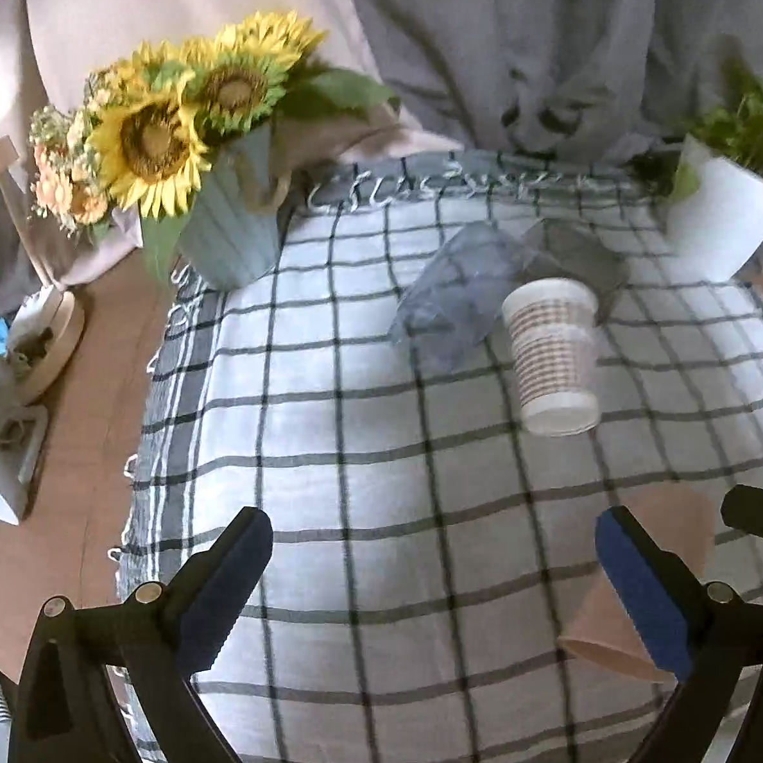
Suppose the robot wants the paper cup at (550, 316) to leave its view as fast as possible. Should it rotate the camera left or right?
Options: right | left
left

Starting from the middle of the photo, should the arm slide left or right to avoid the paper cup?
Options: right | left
left

